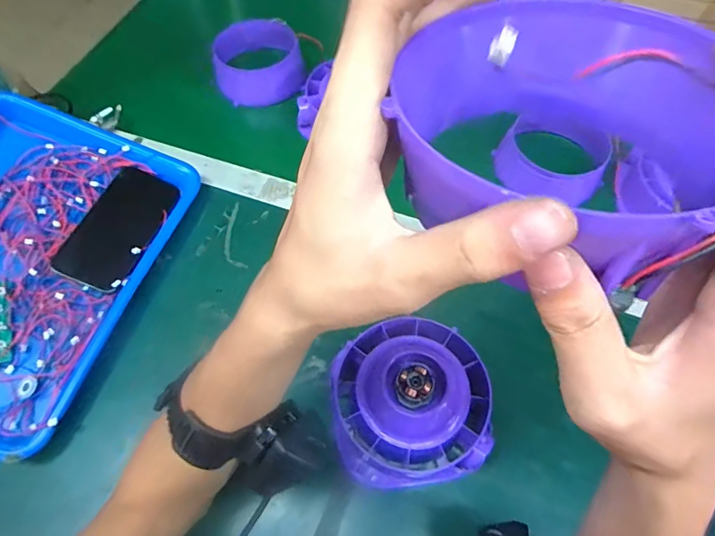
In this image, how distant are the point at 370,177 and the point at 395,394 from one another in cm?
25.8

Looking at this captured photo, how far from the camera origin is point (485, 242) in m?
0.126

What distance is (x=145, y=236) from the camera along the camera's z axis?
488mm

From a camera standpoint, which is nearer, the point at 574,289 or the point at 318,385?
the point at 574,289

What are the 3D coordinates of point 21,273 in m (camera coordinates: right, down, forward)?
(-0.338, 0.006, 0.460)

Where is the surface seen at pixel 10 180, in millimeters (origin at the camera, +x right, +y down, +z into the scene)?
(-374, -95, 494)

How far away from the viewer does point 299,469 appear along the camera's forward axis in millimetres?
400

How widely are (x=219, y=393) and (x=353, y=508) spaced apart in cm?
21.5

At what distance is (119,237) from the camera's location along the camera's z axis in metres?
0.481

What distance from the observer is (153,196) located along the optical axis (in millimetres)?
509

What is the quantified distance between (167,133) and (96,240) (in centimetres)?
43.4

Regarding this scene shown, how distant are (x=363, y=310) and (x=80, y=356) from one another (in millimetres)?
384

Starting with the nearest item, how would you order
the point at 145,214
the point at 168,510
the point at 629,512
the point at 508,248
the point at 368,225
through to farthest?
the point at 508,248 → the point at 368,225 → the point at 629,512 → the point at 168,510 → the point at 145,214

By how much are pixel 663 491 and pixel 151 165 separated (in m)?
0.538

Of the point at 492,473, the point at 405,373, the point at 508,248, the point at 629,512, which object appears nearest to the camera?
the point at 508,248

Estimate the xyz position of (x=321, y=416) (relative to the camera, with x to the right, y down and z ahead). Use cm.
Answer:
(-3.3, 13.5, 41.5)

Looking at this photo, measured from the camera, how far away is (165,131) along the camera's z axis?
839mm

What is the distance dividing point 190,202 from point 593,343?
1.523 feet

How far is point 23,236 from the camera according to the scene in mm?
472

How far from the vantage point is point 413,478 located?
395 mm

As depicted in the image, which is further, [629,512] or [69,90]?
[69,90]

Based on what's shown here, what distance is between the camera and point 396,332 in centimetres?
41.0

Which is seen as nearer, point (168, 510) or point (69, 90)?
point (168, 510)
